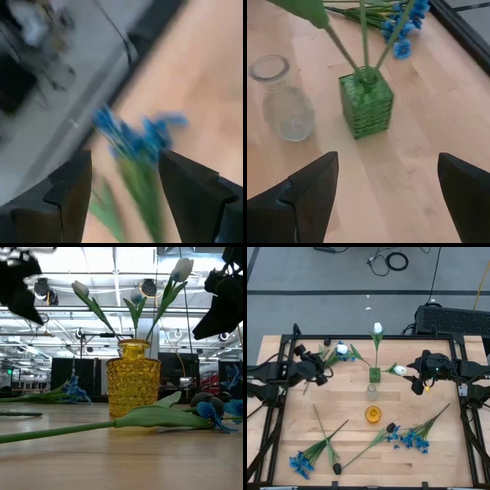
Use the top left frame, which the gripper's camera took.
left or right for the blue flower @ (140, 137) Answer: Right, as far as I can tell.
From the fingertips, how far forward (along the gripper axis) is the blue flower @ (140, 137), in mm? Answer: I'd say 188 mm.
